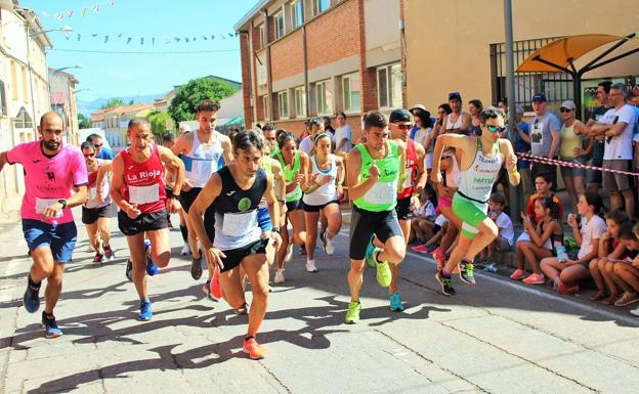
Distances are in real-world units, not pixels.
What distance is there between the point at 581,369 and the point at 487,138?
2744mm

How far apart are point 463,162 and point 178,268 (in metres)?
4.43

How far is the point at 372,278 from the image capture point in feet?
27.0

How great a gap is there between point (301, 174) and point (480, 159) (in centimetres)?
220

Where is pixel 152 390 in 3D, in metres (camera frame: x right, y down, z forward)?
(-1.17, 1.36, 4.84)

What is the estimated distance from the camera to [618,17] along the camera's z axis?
39.2ft

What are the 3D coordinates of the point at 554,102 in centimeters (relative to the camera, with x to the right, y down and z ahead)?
(446, -179, 1311)

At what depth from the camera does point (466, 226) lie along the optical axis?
23.3 feet

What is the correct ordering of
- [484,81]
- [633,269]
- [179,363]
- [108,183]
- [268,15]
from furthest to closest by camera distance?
[268,15], [484,81], [108,183], [633,269], [179,363]

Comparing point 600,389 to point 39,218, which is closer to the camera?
point 600,389

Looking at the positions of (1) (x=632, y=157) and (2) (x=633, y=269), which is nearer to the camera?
(2) (x=633, y=269)

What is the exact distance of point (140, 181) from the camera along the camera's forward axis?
6727mm

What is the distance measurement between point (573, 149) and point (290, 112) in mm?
19225

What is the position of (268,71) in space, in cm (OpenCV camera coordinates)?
(-223, -555, 3041)

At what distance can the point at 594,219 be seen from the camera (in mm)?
7207

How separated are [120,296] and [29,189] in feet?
7.17

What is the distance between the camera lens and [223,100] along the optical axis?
56656 millimetres

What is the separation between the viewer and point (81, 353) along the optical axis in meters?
5.77

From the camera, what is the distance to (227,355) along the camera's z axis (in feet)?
18.2

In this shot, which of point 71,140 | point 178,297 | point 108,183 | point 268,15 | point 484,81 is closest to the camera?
point 178,297

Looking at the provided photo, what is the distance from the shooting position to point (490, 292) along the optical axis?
292 inches

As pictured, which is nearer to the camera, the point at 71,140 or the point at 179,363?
the point at 179,363

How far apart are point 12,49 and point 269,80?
11174mm
